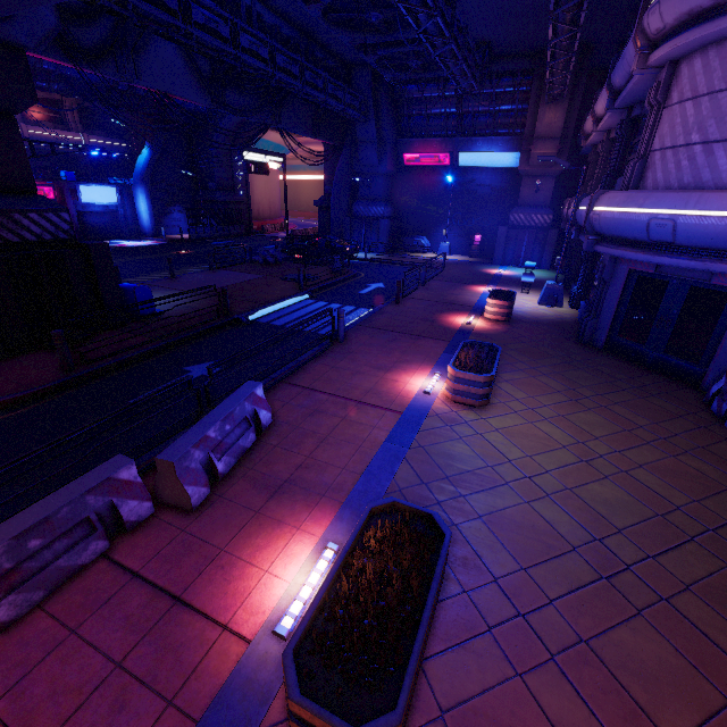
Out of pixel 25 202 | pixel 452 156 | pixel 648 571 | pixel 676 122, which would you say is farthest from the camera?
pixel 452 156

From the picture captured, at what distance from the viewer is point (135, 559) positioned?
4578mm

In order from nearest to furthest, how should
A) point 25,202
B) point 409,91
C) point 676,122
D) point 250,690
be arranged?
1. point 250,690
2. point 676,122
3. point 25,202
4. point 409,91

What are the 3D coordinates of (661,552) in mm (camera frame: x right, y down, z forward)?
(4057, 2573, 4945)

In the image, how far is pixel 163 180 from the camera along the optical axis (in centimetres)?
3641

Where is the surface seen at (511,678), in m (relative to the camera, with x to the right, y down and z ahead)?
(1.45, 3.09, 3.57)

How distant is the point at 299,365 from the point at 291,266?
52.1ft

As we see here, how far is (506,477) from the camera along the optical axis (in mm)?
6188

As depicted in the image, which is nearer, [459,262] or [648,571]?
[648,571]

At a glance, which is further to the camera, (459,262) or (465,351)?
(459,262)

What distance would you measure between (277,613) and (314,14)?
21.6 m

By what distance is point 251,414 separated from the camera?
6.84 metres

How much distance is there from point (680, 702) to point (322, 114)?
32.2 meters

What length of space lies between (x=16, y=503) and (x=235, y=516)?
11.4 ft

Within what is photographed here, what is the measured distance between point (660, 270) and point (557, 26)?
35.9 ft

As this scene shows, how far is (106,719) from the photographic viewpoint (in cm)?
319

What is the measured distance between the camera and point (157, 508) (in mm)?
5324

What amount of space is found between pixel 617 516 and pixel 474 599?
9.38 ft

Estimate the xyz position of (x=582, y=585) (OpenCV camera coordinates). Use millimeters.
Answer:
(2691, 2733, 4473)

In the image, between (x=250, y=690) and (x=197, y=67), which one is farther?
(x=197, y=67)

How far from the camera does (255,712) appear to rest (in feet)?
10.7

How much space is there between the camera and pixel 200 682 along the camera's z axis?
3.46 meters

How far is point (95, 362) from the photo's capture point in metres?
9.67
